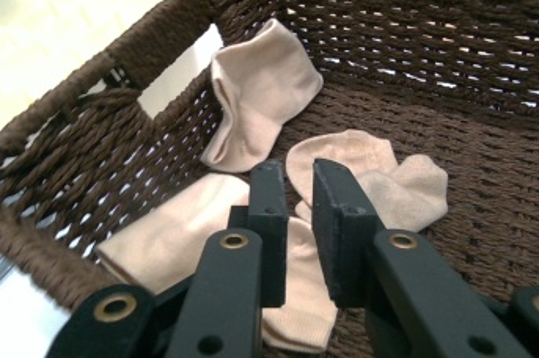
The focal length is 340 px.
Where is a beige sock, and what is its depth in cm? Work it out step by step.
Location: (266, 79)
Endpoints: (202, 154), (294, 38)
Span in pixels = sqrt((294 - 202)**2 + (154 - 38)**2) = 148 px
Actual span ~ 10.5 cm
Depth = focal length * actual span / span in pixels = 340 * 10.5 / 148 = 24.1 cm
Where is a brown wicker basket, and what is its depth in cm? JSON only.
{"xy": [458, 63], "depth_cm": 25.2}
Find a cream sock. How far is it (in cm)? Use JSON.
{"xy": [151, 253], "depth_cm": 18.2}
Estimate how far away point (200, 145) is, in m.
0.24
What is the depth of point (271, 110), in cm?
25.8
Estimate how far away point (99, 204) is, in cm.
18.2
